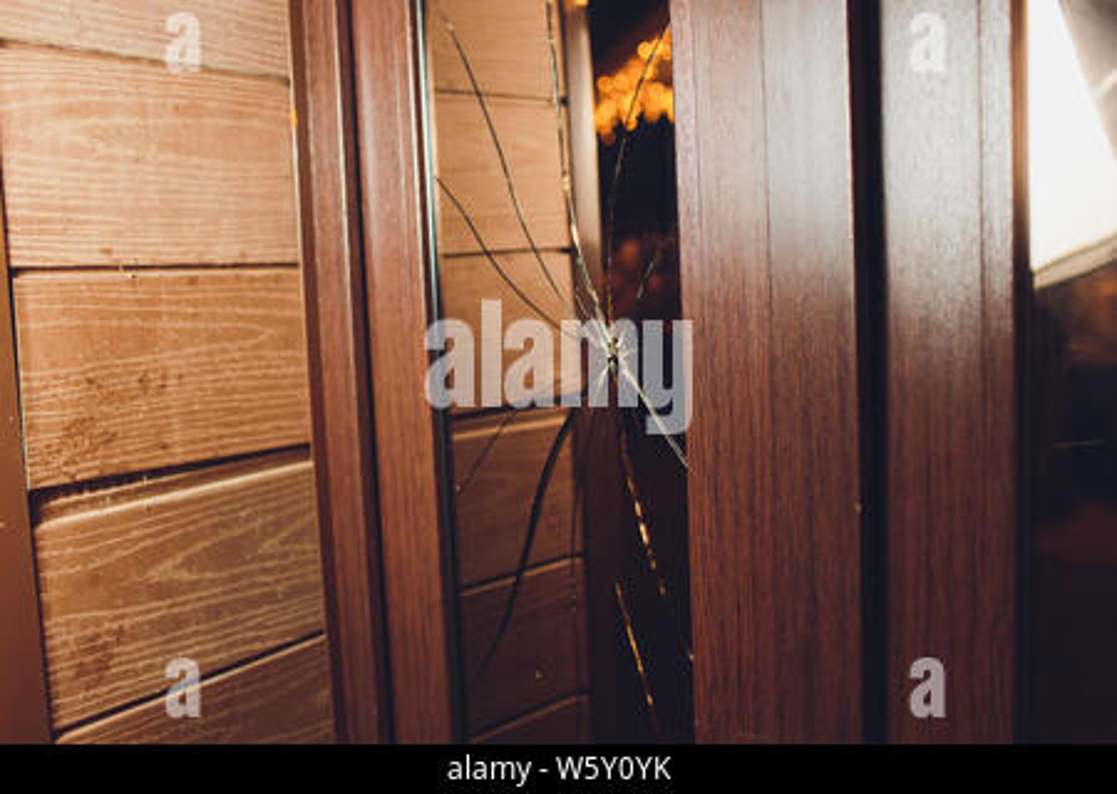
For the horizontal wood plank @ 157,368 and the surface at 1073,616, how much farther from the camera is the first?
around 188 millimeters
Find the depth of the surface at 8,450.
around 525 millimeters
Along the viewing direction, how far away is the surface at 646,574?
around 510 millimeters
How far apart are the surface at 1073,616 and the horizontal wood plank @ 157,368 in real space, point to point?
around 527 millimeters
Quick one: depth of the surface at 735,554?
around 460 millimeters
